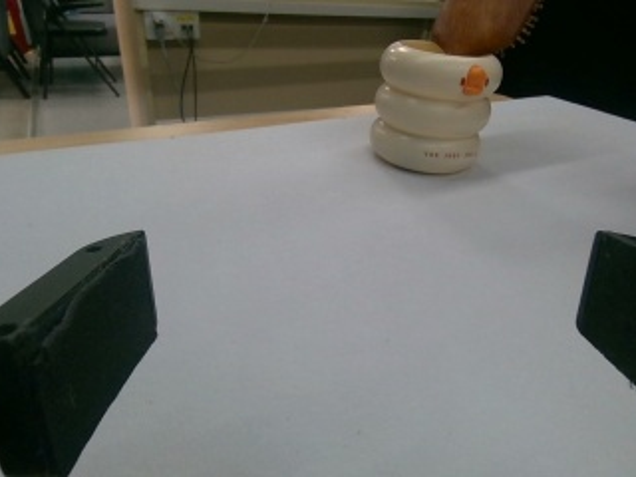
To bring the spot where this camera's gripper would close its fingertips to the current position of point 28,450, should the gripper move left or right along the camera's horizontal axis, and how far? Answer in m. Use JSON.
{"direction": "left", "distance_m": 0.050}

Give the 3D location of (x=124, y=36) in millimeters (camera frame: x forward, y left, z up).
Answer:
(1721, 776, 807)

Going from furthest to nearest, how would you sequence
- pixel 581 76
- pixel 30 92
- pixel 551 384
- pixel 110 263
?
pixel 30 92
pixel 581 76
pixel 551 384
pixel 110 263

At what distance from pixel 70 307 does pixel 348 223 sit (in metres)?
0.254

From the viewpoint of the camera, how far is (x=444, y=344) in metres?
0.214

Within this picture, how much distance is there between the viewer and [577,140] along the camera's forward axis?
51.0cm

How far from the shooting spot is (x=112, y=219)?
29.1cm

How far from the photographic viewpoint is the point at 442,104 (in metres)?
0.353

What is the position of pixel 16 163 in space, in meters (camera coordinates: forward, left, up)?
(0.355, 0.248, 0.061)

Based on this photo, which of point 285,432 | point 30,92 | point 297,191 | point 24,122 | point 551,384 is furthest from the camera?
point 30,92

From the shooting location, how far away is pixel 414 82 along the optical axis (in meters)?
0.350

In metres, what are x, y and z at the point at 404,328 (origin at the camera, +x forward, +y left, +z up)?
(0.222, -0.044, -0.047)

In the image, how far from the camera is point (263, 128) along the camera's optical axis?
46.9 centimetres

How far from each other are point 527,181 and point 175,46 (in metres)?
1.396

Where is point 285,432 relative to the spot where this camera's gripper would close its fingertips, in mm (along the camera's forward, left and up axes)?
(57, 23, -74)

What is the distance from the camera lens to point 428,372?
0.198m

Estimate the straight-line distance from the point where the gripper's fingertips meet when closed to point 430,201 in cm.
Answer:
25.2

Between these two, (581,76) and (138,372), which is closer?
(138,372)

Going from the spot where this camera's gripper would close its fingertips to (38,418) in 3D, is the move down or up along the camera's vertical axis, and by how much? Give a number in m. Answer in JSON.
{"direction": "down", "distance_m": 0.022}

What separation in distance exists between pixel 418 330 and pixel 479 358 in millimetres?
32

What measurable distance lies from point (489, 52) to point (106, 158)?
0.346m

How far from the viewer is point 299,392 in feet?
0.606

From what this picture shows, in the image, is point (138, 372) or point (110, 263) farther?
point (138, 372)

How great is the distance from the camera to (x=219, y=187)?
342 millimetres

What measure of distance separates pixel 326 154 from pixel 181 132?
17.1 centimetres

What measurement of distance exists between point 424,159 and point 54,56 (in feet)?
12.140
